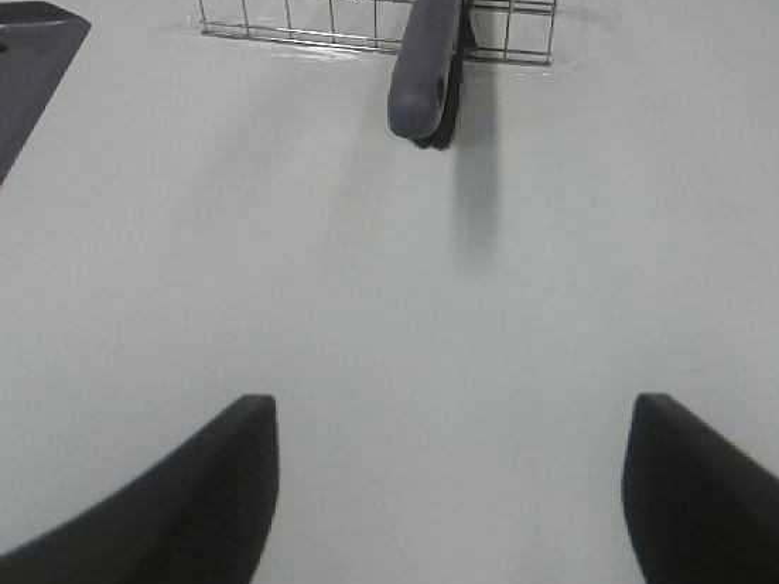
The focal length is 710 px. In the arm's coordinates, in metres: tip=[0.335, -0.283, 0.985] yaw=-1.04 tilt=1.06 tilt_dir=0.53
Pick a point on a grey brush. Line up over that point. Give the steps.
Grey brush: at (427, 51)
Where the gripper would land: below the image
Gap right in the image: about -0.009 m
Gap up in the image: about 0.267 m
Image right, in the arm's axes = (cos(yaw), sin(yaw)) = (cos(-1.04), sin(-1.04)) = (0.506, -0.862)
Image up, in the arm's axes = (-sin(yaw), cos(yaw)) = (0.862, 0.506)
Move = gap right * image right + gap up * image up = -0.009 * (0.506, -0.862) + 0.267 * (0.862, 0.506) = (0.226, 0.143) m
Goal = tip + move = (0.335, -0.283) + (0.226, 0.143) = (0.561, -0.140) m
Distance to move = sqrt(0.226^2 + 0.143^2) = 0.267 m
Lined up to begin with (within 0.02 m)? 0.267 >= 0.02, so no
